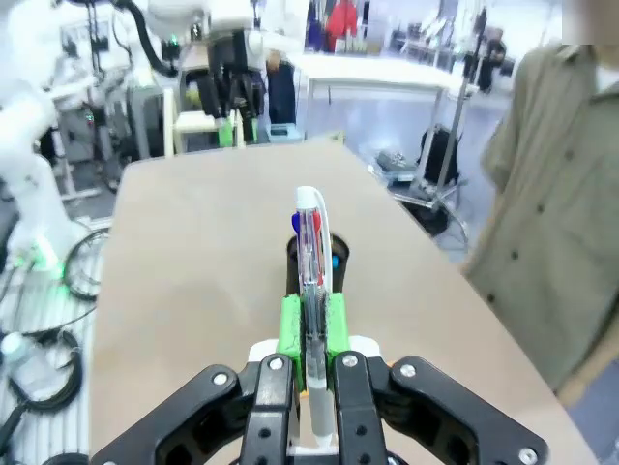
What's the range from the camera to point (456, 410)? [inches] 3.0 in, roughly.
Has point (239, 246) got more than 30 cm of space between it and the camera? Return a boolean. true
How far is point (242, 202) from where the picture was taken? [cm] Roughly 69.0 cm.
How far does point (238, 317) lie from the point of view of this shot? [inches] I'd estimate 18.4 in.
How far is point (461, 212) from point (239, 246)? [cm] It comes to 207.0 cm.
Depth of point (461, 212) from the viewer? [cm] Maybe 228.1 cm.
